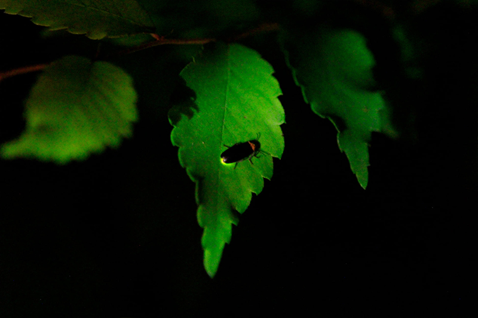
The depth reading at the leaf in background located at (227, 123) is 109 mm.
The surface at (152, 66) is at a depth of 150 mm.
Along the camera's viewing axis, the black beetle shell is 108 mm out.
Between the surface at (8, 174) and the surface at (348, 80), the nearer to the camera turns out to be the surface at (348, 80).
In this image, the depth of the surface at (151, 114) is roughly 156 mm.
